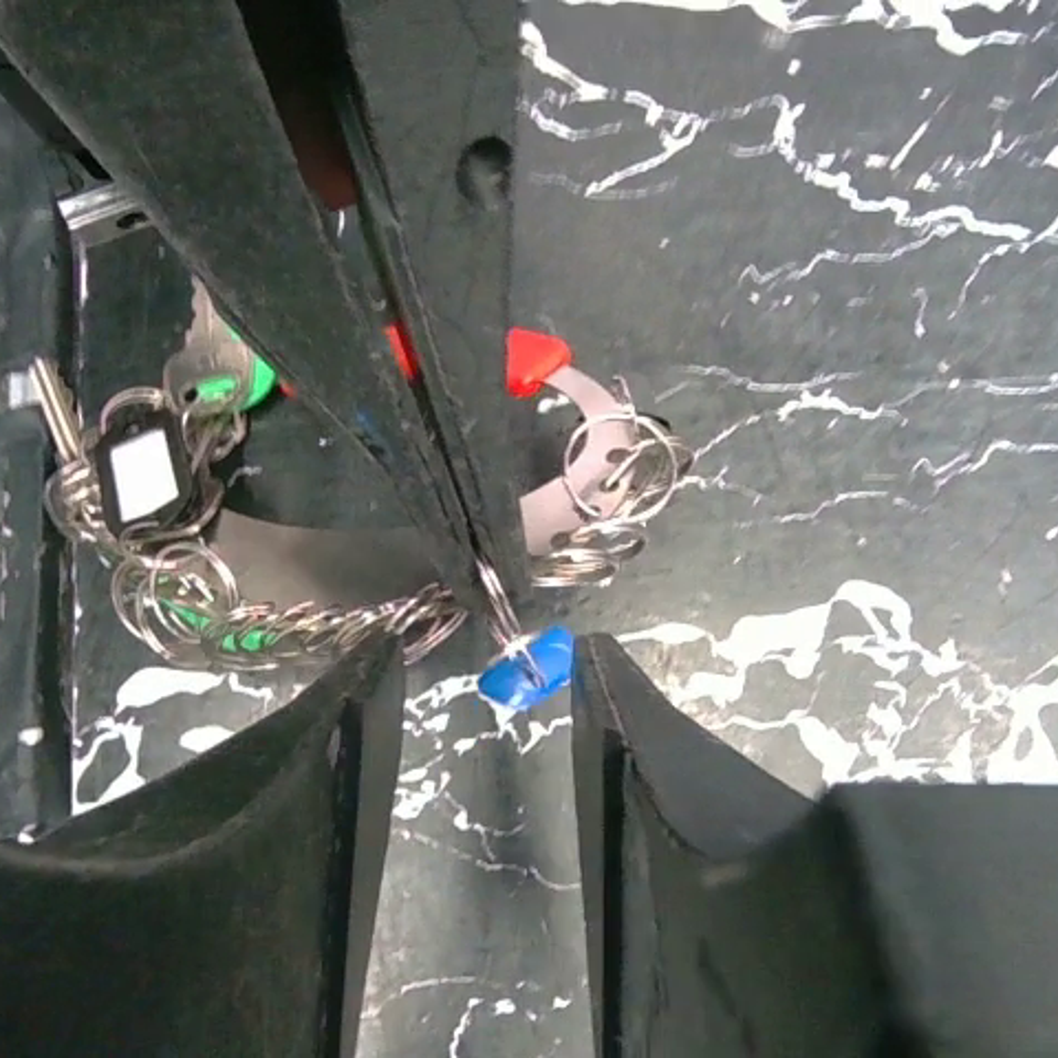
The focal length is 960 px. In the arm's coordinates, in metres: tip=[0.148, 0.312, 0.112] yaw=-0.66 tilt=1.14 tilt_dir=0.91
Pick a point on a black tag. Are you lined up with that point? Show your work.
Black tag: pixel (135, 468)
Spot straight below the gripper: (496, 709)
Error right in the picture: about -0.086 m
Error up in the picture: about 0.056 m
Picture right, in the arm's axes = (cos(yaw), sin(yaw)) = (cos(-0.66), sin(-0.66)) = (0.790, -0.613)
Picture up, in the arm's axes = (-sin(yaw), cos(yaw)) = (0.613, 0.790)
Move = error right * picture right + error up * picture up = -0.086 * (0.790, -0.613) + 0.056 * (0.613, 0.790) = (-0.034, 0.097) m
Target = tip + move = (0.148, 0.312) + (-0.034, 0.097) = (0.114, 0.409) m
Distance to move = sqrt((-0.034)^2 + 0.097^2) = 0.103 m
Lined up (within 0.02 m)? 0.103 >= 0.02, so no
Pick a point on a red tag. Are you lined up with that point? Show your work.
Red tag: pixel (538, 358)
Spot straight below the gripper: (496, 709)
Error right in the picture: about 0.011 m
Error up in the picture: about 0.079 m
Picture right, in the arm's axes = (cos(yaw), sin(yaw)) = (cos(-0.66), sin(-0.66)) = (0.790, -0.613)
Picture up, in the arm's axes = (-sin(yaw), cos(yaw)) = (0.613, 0.790)
Move = error right * picture right + error up * picture up = 0.011 * (0.790, -0.613) + 0.079 * (0.613, 0.790) = (0.057, 0.056) m
Target = tip + move = (0.148, 0.312) + (0.057, 0.056) = (0.205, 0.368) m
Distance to move = sqrt(0.057^2 + 0.056^2) = 0.080 m
Lined up (within 0.02 m)? 0.080 >= 0.02, so no
